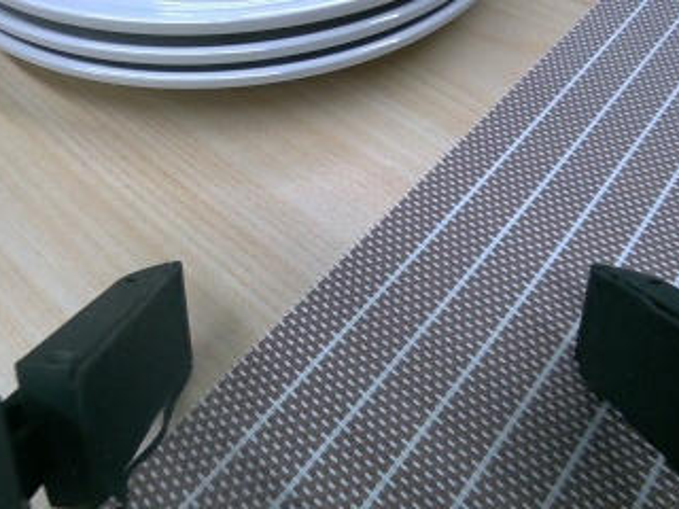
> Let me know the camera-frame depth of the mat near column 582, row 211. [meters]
0.117 meters
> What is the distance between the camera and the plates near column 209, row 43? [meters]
0.113 meters
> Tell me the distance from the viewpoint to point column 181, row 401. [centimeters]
9.5 centimeters
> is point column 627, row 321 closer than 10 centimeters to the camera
yep
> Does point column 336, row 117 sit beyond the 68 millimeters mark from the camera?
yep
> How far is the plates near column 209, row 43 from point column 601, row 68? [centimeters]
11.8 centimeters
